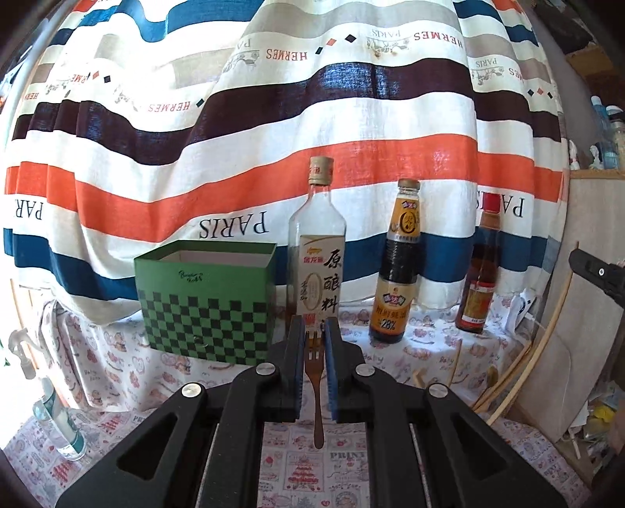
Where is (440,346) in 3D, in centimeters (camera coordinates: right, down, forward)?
(20.8, 13.7, 33.0)

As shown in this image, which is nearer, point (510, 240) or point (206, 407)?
point (206, 407)

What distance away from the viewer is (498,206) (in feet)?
1.051

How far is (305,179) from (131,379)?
44.7 cm

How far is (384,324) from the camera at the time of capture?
1.117ft

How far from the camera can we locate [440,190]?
281 mm

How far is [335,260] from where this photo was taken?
0.294 meters

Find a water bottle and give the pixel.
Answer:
(58, 426)

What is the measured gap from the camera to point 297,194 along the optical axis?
0.324 metres

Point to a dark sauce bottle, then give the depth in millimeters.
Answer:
[398, 269], 323 millimeters

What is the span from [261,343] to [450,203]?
298mm

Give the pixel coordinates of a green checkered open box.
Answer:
[206, 301]

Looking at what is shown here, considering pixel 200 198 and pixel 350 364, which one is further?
pixel 200 198

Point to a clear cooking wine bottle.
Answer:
(316, 250)

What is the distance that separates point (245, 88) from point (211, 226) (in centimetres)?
22.2

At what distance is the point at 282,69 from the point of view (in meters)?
0.273

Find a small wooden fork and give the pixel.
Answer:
(315, 386)

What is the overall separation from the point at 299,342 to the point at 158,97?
18.42 inches

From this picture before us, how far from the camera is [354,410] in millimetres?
64

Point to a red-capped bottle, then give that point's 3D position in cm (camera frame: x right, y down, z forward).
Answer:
(482, 273), at (30.2, 2.3, 34.5)

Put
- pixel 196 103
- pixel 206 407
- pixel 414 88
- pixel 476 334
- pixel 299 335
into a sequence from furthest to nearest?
1. pixel 476 334
2. pixel 196 103
3. pixel 414 88
4. pixel 299 335
5. pixel 206 407

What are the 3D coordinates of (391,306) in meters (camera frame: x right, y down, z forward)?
(0.118, 0.066, 0.331)

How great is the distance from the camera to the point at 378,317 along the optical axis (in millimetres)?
349
